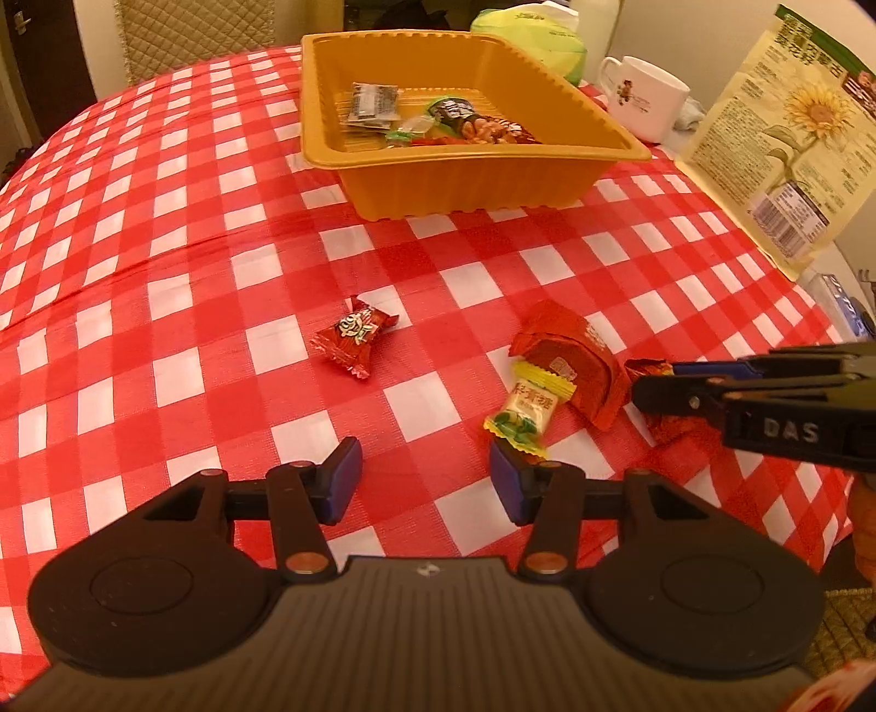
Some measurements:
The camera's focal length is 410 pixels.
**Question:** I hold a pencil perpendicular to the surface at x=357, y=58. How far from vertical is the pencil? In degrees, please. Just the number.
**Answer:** 75

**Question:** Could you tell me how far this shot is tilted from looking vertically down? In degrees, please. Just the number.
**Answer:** 31

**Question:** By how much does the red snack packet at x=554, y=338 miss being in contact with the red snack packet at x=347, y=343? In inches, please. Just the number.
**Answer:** 2.2

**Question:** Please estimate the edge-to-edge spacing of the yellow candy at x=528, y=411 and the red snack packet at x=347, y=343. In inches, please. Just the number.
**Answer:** 2.2

